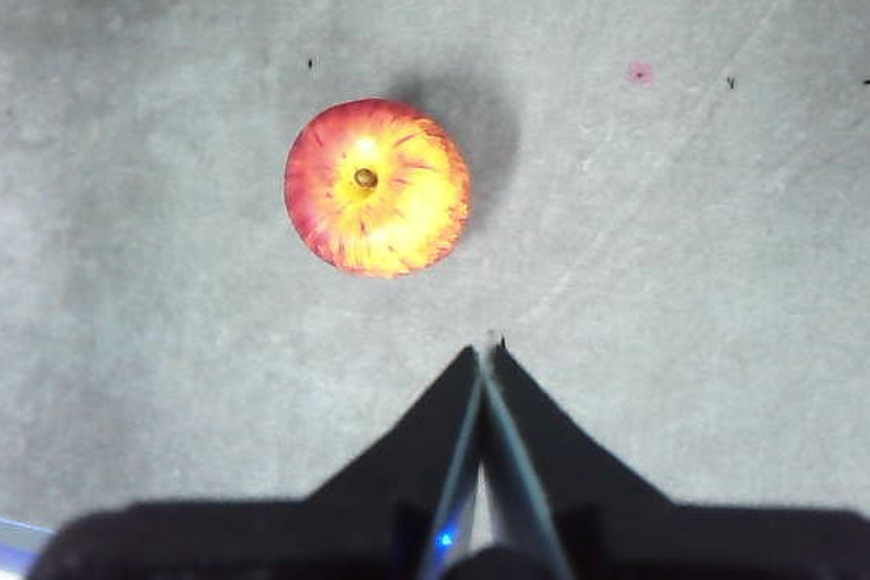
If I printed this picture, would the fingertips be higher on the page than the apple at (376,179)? No.
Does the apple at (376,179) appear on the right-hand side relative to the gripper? No.
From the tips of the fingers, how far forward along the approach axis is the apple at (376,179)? 156 mm.
